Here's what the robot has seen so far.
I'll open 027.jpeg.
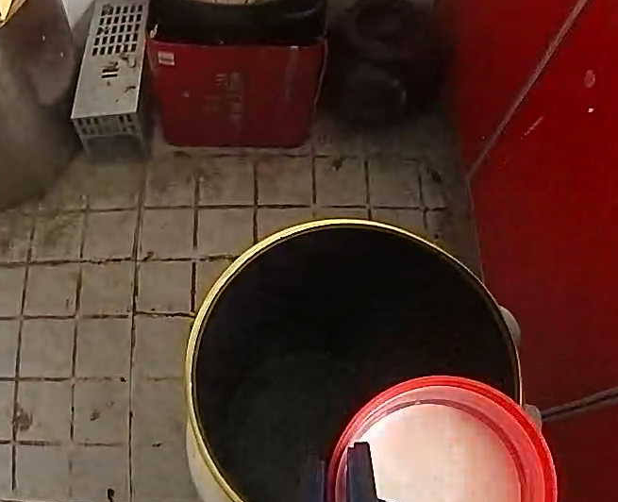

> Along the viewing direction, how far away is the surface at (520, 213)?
72.4 centimetres
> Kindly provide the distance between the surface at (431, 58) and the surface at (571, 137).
40.3 centimetres
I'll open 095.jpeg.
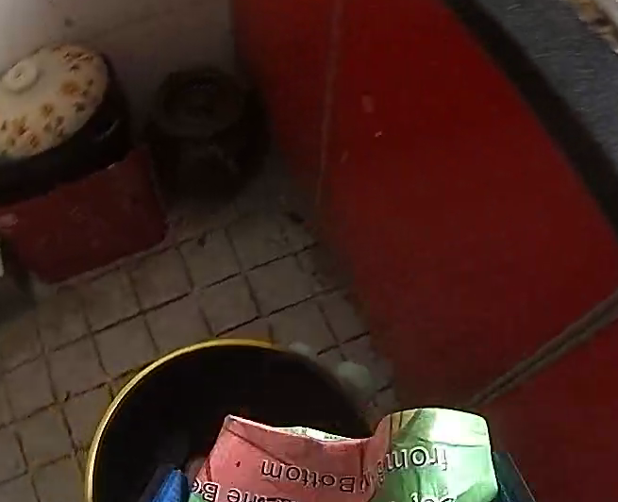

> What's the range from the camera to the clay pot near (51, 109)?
78.6 centimetres
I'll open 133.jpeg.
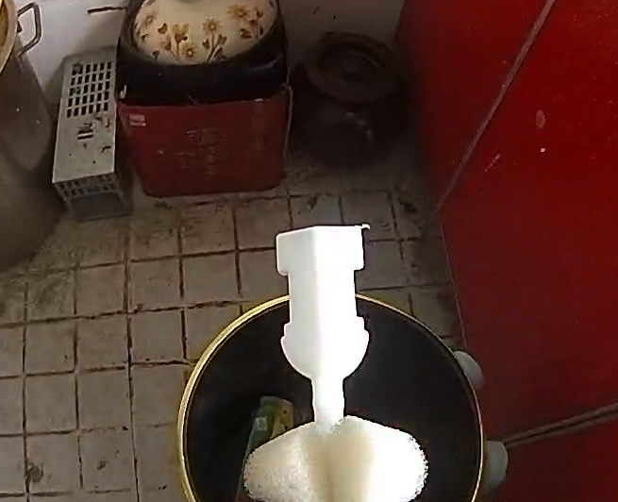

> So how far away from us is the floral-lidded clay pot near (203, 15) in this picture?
80.8 centimetres
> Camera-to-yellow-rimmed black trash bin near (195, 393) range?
43.5 centimetres
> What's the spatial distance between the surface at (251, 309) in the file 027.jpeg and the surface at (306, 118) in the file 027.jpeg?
59.0 centimetres
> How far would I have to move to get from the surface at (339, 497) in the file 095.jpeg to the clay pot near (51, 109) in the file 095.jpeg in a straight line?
83.4 centimetres
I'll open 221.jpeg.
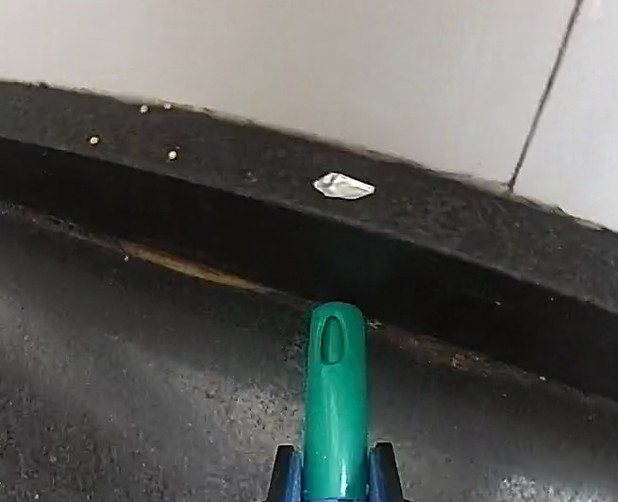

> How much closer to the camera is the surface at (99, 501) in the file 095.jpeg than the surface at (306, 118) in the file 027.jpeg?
58.0 centimetres
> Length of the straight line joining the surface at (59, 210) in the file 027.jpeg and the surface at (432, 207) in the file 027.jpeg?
67.0 centimetres
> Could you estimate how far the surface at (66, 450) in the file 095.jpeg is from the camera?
90.1 centimetres
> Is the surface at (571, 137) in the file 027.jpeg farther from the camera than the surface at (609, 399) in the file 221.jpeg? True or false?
true
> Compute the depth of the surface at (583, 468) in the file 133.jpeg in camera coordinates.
51.6 centimetres
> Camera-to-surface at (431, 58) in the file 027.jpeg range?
92.4 centimetres
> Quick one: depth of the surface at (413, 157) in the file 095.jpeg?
54.0 centimetres
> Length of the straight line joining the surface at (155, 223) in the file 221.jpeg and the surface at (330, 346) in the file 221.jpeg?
6.6 centimetres
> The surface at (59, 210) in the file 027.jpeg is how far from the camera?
97.8 centimetres
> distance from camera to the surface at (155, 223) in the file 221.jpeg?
16.2 centimetres
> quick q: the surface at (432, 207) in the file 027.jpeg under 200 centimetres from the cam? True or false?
true
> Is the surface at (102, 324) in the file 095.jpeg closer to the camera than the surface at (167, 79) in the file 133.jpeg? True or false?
false
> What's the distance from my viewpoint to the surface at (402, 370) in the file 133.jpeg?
52.0 centimetres
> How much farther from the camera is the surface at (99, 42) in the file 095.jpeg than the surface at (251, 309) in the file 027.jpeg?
46.9 centimetres
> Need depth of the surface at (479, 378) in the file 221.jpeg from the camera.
14.9 centimetres
